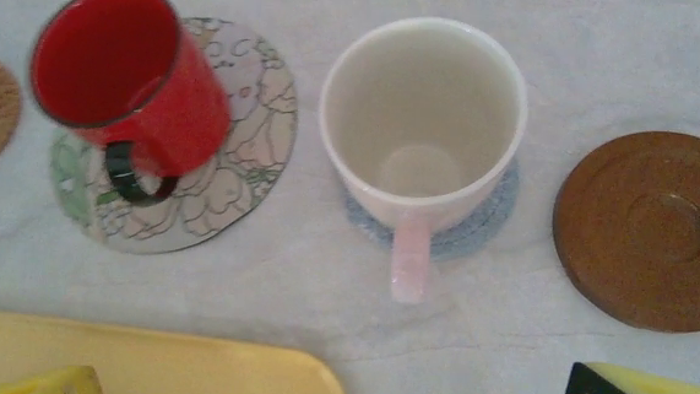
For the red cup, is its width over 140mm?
Nope

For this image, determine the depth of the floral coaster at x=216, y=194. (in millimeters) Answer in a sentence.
I'd say 313mm.

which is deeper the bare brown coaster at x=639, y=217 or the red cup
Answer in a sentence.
My answer is the red cup.

